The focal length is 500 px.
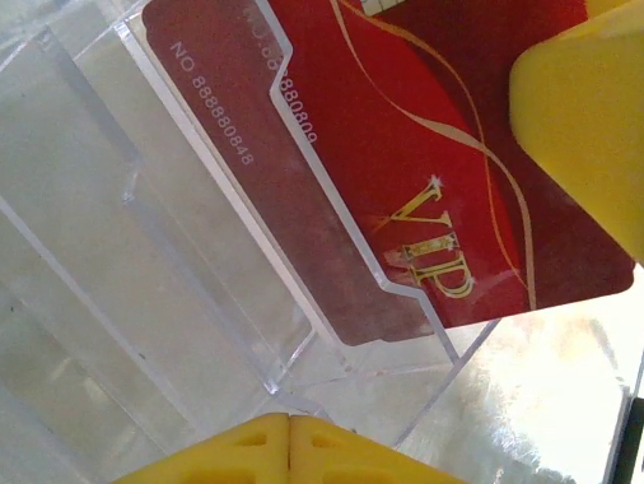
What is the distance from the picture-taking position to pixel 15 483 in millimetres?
103

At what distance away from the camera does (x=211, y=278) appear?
139 mm

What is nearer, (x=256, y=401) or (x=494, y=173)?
(x=494, y=173)

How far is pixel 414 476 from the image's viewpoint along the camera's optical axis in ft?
0.226

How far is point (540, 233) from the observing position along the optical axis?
0.322 feet

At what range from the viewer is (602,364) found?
0.337 meters

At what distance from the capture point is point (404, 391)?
195 mm

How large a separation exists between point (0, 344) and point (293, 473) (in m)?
0.075

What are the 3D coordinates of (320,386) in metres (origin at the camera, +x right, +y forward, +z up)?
(-0.001, 0.165, -0.048)

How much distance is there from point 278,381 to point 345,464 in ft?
0.275

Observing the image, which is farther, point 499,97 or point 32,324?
point 32,324

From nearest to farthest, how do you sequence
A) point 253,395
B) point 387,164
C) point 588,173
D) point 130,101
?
point 588,173, point 387,164, point 130,101, point 253,395

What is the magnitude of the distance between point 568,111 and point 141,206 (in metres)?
0.097

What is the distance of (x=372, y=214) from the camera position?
104 millimetres

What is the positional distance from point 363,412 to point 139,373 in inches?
3.43

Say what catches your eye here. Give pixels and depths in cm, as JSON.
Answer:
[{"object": "red VIP card", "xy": [420, 140], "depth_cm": 9.4}]

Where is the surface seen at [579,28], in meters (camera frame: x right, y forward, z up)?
(0.037, 0.075, 0.030)

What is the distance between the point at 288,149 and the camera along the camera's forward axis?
0.101 meters
